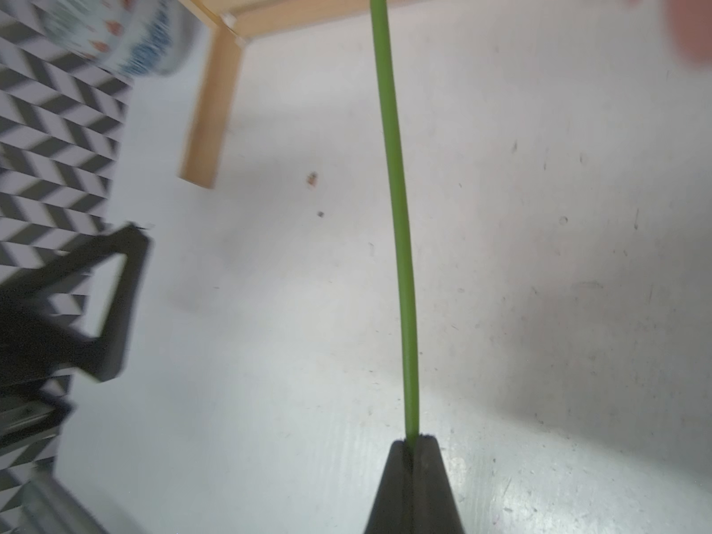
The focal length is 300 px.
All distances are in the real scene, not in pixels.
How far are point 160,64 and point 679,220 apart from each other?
1.445 ft

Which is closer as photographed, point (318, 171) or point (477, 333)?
point (477, 333)

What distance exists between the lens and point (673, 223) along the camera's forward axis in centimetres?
11.2

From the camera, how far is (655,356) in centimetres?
10.9

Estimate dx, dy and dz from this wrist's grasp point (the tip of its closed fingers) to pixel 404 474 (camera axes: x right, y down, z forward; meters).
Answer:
(-0.005, -0.006, -0.018)

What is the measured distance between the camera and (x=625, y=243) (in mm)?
120

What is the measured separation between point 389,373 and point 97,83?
53.4cm

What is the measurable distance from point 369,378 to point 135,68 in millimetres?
370

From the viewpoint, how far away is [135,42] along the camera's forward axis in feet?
1.029

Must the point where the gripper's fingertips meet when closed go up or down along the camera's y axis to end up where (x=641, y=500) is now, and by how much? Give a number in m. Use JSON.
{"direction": "down", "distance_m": 0.035}

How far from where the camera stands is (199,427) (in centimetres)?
25.7

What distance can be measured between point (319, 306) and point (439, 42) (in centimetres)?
17.5

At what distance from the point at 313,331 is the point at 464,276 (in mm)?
107

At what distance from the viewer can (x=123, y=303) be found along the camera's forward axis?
0.576 feet

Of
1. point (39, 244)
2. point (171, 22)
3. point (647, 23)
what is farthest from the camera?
point (39, 244)

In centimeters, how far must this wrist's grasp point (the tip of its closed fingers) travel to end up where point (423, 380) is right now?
7.3

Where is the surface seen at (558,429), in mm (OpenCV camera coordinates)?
(93, 70, 124)

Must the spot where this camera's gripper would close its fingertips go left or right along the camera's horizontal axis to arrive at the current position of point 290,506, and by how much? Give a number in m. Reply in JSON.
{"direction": "left", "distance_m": 0.059}

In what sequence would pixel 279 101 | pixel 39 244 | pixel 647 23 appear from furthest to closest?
pixel 39 244
pixel 279 101
pixel 647 23

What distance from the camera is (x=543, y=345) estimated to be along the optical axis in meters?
0.132

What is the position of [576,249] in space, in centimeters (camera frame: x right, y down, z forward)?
(10.5, -0.8, 13.0)

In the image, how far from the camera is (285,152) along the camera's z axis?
9.73 inches

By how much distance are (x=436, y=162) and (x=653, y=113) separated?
0.101 meters

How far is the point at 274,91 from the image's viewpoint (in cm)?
26.4

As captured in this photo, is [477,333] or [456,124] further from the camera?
[456,124]

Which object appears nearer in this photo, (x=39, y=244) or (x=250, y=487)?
(x=250, y=487)

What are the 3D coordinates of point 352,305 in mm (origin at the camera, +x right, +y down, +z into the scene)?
(0, 24, 193)
